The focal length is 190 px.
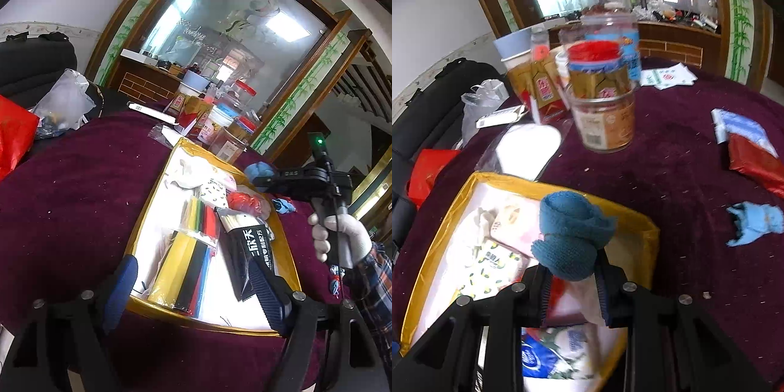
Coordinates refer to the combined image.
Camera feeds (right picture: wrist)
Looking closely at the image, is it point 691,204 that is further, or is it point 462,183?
point 462,183

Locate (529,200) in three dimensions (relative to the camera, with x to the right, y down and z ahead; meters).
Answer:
(-0.061, 0.005, 0.187)

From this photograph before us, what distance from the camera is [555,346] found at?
10.9cm

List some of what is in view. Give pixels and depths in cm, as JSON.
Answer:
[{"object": "yellow tray", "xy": [647, 232], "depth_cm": 13.7}, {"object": "bench", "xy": [680, 169], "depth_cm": 20.7}]

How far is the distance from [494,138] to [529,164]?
0.113 metres

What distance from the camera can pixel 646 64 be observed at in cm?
35.6

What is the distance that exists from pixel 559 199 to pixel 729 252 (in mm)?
183

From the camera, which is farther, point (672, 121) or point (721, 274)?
point (672, 121)

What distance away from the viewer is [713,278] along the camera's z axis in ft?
0.458

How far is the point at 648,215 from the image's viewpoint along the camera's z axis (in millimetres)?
186

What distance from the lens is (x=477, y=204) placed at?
0.204 m

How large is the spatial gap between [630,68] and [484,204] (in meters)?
0.324

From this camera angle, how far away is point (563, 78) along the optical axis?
9.60 inches

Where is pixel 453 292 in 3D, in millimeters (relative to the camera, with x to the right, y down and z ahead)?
(-155, 112, 151)

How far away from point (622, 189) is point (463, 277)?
20.6 cm

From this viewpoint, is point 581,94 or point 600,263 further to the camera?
point 581,94

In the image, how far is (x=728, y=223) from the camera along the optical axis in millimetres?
164

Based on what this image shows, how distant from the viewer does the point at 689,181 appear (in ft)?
0.647
